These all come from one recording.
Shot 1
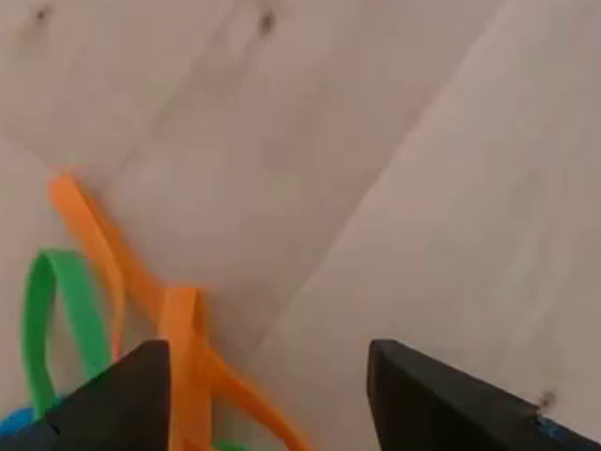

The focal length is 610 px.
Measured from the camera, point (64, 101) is 13 cm away.
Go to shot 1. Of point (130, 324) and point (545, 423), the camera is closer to point (545, 423).
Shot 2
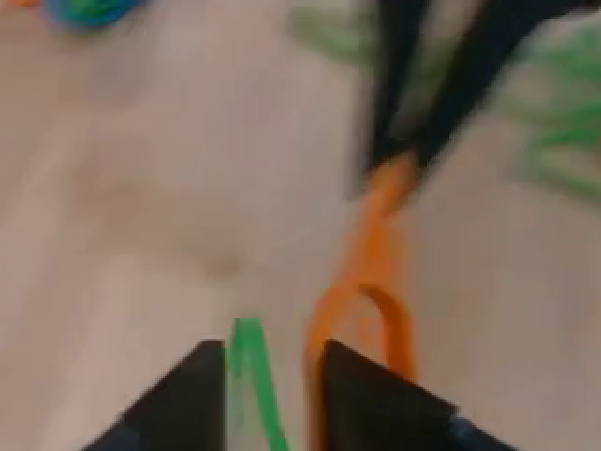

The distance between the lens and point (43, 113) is 25 cm.
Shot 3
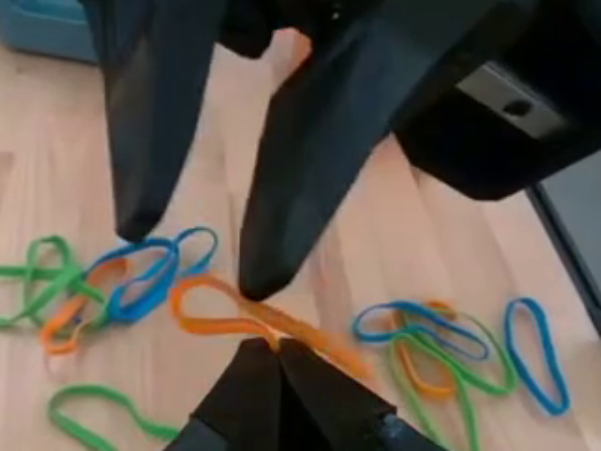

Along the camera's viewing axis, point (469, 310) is 39 cm out.
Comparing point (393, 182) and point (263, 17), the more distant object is point (393, 182).
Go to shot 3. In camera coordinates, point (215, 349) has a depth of 32 cm.
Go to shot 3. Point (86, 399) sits 28 cm from the camera.
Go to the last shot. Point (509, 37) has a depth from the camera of 13 cm.
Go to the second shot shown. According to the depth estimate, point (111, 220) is 23 cm from the camera.
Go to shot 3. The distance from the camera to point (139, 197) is 9 cm.
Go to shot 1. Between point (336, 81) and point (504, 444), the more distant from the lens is point (336, 81).
